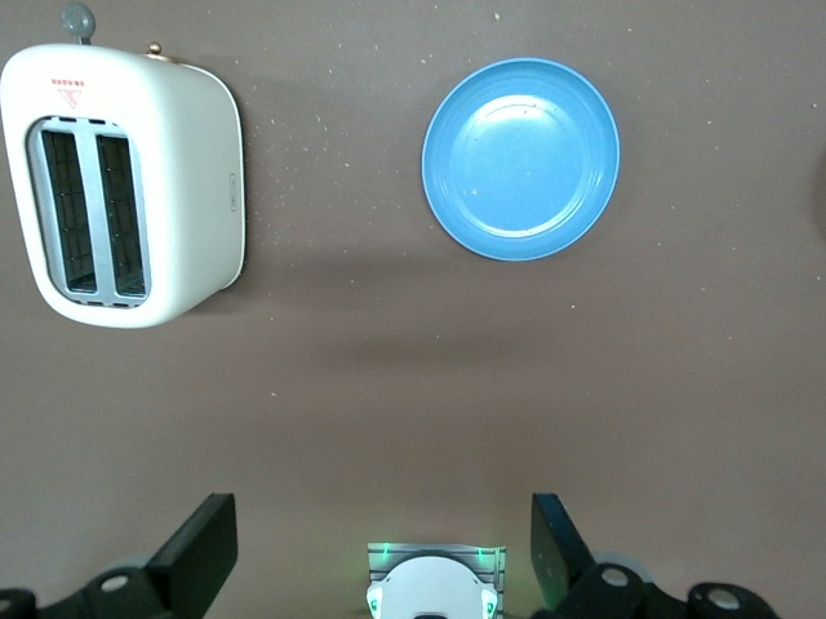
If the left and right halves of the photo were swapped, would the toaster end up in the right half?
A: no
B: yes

B

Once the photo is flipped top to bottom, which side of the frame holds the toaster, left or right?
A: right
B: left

B

